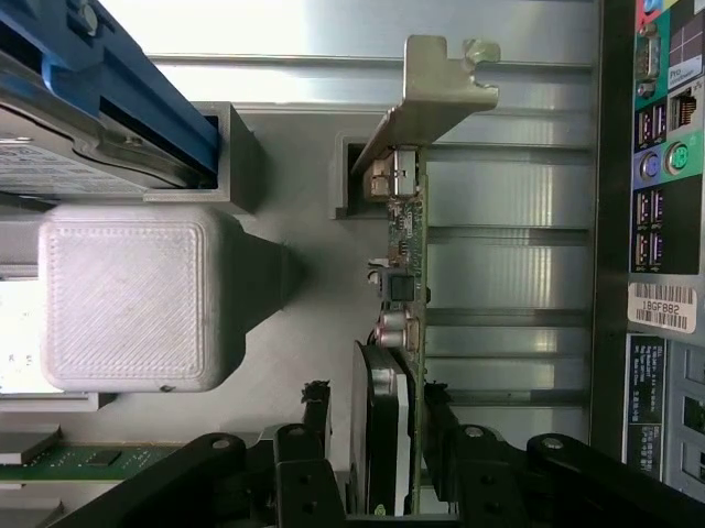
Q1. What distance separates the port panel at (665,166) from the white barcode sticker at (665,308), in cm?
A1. Looks like 5.7 centimetres.

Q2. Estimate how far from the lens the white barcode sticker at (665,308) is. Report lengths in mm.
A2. Looks like 171 millimetres.

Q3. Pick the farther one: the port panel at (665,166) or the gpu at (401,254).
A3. Farther: the port panel

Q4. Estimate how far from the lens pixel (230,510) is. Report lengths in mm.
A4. That's 92 millimetres.

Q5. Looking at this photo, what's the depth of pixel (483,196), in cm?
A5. It's 20.8 centimetres away.

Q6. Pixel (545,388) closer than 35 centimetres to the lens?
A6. yes

